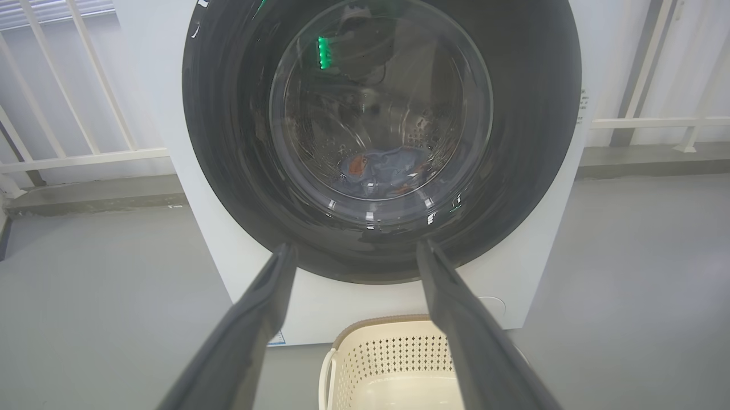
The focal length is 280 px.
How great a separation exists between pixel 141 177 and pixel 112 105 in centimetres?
32.5

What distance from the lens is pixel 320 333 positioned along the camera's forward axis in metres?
0.63

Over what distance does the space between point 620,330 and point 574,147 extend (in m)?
0.56

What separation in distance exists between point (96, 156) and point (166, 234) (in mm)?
482

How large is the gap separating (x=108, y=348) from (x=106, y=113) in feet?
2.91

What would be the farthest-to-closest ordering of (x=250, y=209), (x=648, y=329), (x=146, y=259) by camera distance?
1. (x=146, y=259)
2. (x=648, y=329)
3. (x=250, y=209)

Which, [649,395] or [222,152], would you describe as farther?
[649,395]

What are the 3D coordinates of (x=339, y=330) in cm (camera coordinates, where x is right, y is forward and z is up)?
(-5.7, 61.1, -24.9)

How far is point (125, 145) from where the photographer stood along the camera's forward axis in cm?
107.0

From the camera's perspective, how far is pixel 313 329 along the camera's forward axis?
61.2cm

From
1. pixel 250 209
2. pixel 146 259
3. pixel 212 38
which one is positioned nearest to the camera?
pixel 212 38

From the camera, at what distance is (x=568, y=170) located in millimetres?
397

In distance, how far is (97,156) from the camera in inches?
42.26

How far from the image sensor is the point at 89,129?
103.0cm

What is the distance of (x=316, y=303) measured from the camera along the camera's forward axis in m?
0.58

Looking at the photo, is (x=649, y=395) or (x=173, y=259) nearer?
(x=649, y=395)

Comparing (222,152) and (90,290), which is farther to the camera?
(90,290)

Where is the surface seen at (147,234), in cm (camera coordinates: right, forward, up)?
(-80.7, 100.6, -6.0)

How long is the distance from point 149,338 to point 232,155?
58.1 cm

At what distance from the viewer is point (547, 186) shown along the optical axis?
38.1 centimetres

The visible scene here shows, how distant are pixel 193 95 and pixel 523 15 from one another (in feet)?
1.26

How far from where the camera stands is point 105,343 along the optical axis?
0.63 m

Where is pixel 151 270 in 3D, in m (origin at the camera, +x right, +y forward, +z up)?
(-0.668, 0.848, -0.165)
